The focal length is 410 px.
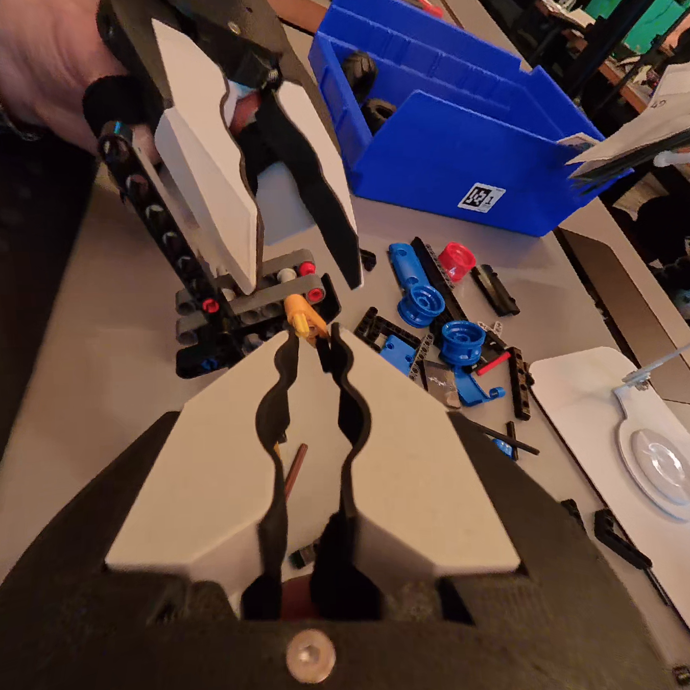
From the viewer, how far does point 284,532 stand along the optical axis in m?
0.083

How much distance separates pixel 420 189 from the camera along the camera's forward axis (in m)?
0.416

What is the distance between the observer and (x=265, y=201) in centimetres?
21.5

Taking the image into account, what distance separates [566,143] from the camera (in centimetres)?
40.2

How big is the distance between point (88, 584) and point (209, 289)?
0.332 ft

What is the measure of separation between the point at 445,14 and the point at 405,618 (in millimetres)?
1086

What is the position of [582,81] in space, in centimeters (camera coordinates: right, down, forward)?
(49.3, -55.0, 95.6)

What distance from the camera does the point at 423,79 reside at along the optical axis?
52.2cm

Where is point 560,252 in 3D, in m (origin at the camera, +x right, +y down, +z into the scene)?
(0.256, -0.108, 0.530)

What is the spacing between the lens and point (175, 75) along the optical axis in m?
0.145

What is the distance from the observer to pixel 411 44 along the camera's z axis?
0.490 meters

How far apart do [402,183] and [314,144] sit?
22.8cm

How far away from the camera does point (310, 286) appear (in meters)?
0.146

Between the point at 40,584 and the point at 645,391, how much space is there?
487mm

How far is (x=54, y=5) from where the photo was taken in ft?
0.592

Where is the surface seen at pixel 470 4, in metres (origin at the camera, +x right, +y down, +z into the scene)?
(0.285, -0.797, 1.059)

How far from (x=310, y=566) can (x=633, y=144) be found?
0.350 metres
